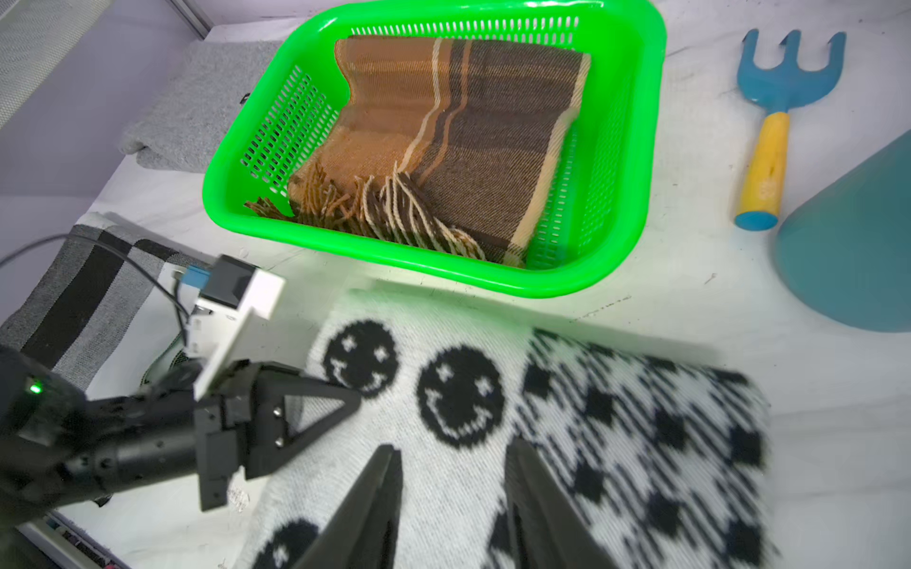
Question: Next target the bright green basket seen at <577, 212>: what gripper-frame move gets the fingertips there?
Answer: right: 115 mm; up: 9 mm; forward: 231 mm

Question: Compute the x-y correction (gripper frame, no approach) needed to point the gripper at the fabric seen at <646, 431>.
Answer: right: 131 mm; down: 93 mm

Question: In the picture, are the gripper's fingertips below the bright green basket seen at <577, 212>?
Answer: yes

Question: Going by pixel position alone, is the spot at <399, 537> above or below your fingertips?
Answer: below

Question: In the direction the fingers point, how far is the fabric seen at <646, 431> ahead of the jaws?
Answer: 88 mm

